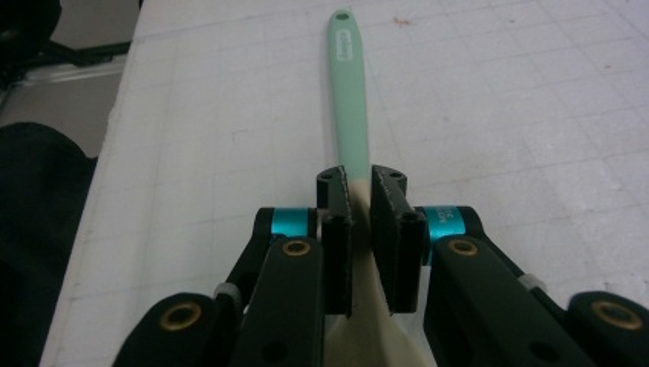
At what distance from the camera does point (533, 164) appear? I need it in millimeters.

120mm

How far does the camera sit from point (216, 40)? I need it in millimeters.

177mm

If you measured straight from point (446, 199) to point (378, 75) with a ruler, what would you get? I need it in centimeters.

6.8cm

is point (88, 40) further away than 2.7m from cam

no

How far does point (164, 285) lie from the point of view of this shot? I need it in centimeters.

10.8cm

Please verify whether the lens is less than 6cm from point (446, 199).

no

